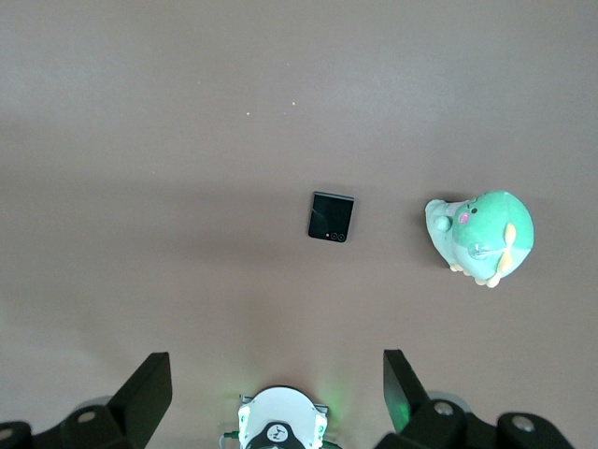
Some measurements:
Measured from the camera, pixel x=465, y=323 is 27.1 in away.
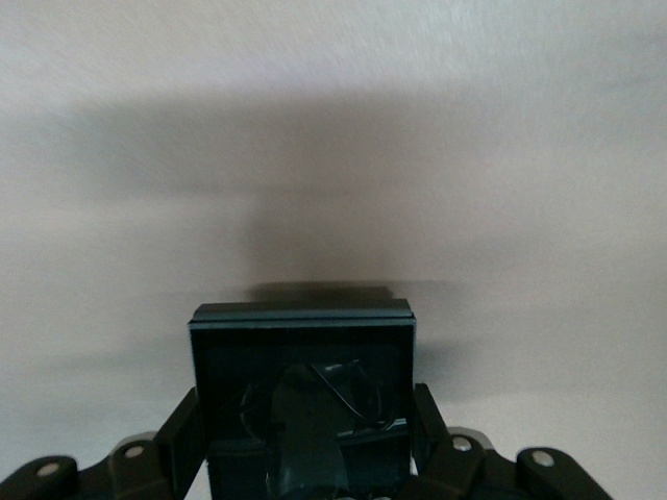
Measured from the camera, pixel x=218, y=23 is 4.6 in away.
